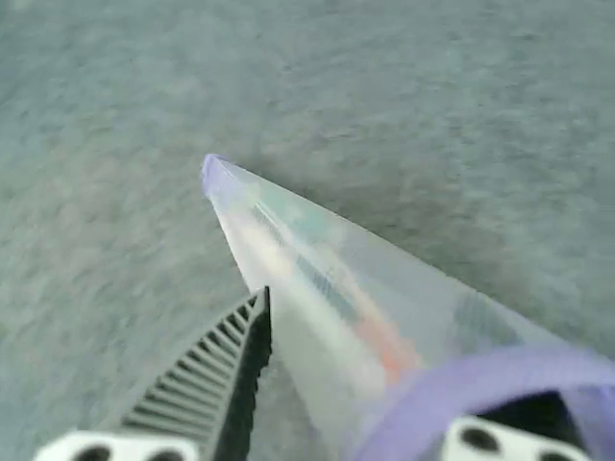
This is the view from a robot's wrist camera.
Relative to the camera, the surface at (402, 172) sits at a depth of 32 cm.
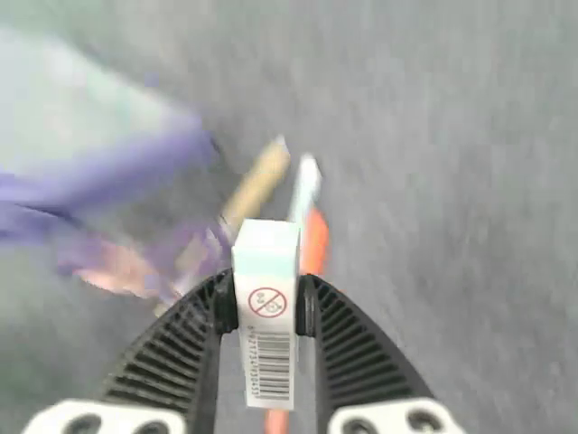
Relative to the camera, the surface at (79, 313) sits at a depth of 27 cm.
